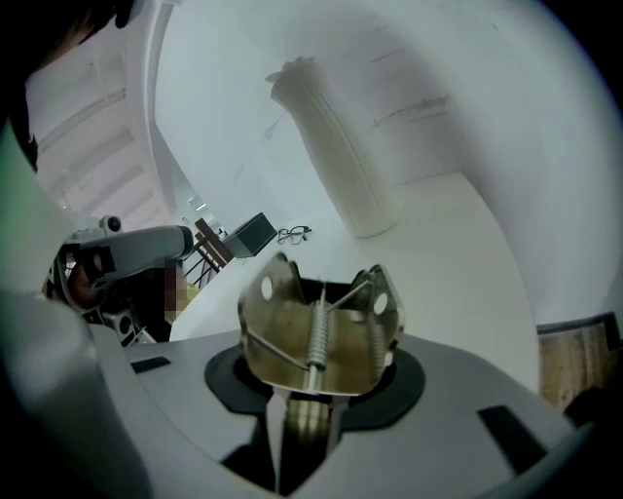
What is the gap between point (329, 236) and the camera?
287 millimetres

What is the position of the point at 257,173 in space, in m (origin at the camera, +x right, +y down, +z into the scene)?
(-0.211, -0.282, 0.501)

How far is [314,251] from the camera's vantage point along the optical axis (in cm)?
26.9

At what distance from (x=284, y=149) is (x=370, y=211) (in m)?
0.345

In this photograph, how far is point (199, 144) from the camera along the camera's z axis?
21.78 inches

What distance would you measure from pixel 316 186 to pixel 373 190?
0.266 m

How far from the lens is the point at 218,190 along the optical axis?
751mm

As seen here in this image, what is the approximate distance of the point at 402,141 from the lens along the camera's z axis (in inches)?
8.95

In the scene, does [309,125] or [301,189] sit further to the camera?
[301,189]

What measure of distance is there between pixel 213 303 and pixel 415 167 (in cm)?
59.7

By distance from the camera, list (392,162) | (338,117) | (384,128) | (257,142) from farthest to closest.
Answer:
(257,142)
(392,162)
(384,128)
(338,117)

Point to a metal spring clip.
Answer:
[320,327]

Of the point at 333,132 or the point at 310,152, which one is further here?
the point at 310,152

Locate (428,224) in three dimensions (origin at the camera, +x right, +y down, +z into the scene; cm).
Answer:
(14.8, -3.0, 15.8)

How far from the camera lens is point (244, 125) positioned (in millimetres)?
374

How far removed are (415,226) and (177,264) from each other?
0.275 m

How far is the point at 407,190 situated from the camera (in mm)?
255

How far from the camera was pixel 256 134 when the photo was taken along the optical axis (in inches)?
14.99
